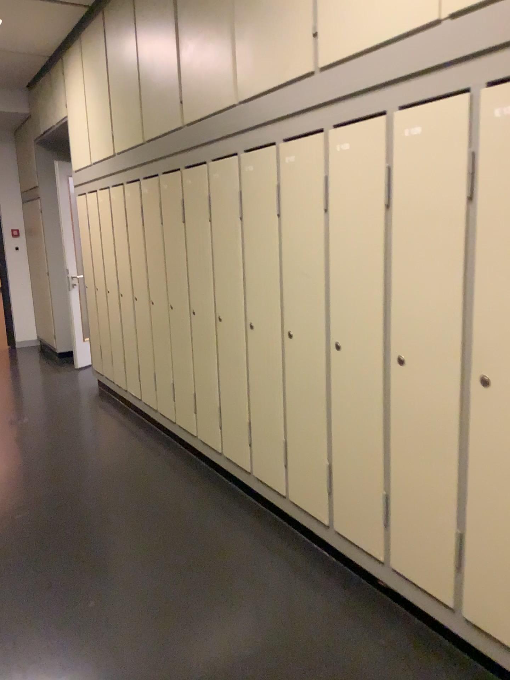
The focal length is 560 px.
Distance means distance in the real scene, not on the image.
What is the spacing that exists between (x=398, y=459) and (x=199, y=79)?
6.83 feet

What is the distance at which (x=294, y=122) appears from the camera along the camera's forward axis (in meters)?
2.22

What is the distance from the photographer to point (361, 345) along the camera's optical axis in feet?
6.72

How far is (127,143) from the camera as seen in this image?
3.79 meters

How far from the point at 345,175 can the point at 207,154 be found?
3.68 feet

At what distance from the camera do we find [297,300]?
234cm

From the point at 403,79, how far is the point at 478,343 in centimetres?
83

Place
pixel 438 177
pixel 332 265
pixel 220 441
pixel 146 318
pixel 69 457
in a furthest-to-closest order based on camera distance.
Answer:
pixel 146 318, pixel 69 457, pixel 220 441, pixel 332 265, pixel 438 177

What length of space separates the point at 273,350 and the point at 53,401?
9.77 ft

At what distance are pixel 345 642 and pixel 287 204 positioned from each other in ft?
5.42

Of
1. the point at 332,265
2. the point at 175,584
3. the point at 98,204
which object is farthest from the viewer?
the point at 98,204

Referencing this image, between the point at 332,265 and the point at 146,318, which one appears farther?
the point at 146,318

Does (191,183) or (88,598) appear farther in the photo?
(191,183)

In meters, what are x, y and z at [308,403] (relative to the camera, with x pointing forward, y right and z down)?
(2.37, 0.23, 0.30)

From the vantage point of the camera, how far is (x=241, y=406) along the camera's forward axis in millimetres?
2873

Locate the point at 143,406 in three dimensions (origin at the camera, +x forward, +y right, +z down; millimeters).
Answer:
(4270, -840, 562)

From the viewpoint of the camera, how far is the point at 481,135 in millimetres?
1514

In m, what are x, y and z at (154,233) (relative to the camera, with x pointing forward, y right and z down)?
(3.64, -0.65, -0.64)

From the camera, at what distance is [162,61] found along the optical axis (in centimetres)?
318

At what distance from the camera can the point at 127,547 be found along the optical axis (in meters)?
2.55

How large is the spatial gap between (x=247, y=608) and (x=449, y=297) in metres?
1.36

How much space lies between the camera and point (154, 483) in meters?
3.19

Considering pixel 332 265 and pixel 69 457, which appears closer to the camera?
pixel 332 265
